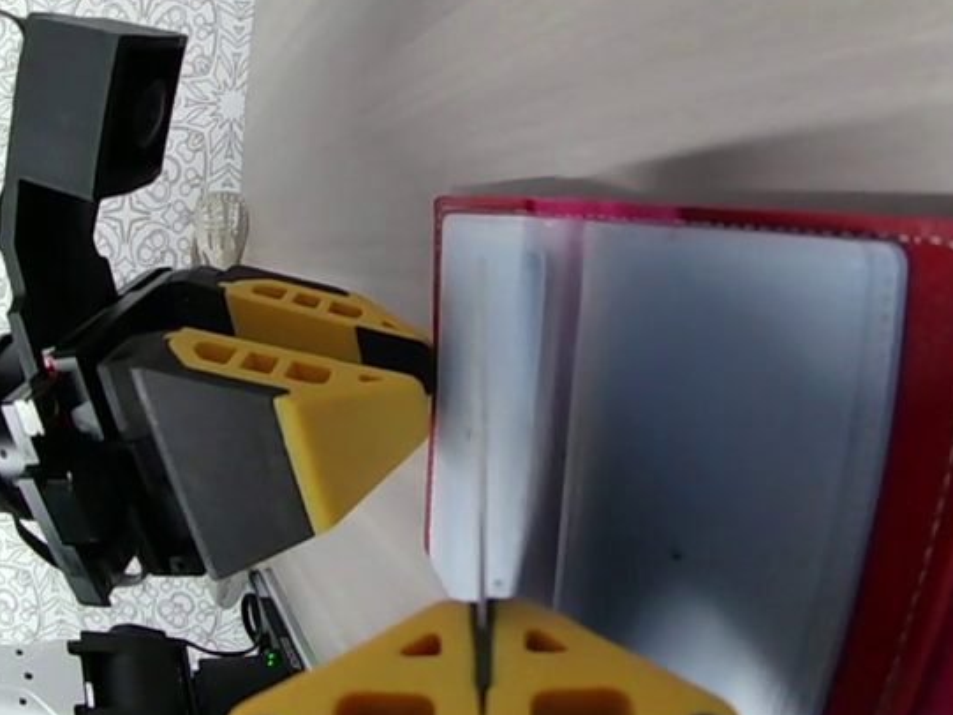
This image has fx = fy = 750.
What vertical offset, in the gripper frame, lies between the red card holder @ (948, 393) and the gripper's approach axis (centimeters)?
You need 4.2 cm up.
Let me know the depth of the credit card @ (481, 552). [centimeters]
I'd say 15.9 cm.
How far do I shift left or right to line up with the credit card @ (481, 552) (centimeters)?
Something like 0.5 cm left.
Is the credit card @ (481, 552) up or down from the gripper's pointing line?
Move down.
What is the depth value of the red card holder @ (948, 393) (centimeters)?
I'd estimate 6.7 cm.
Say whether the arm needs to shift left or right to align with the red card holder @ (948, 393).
Going by the photo, right.
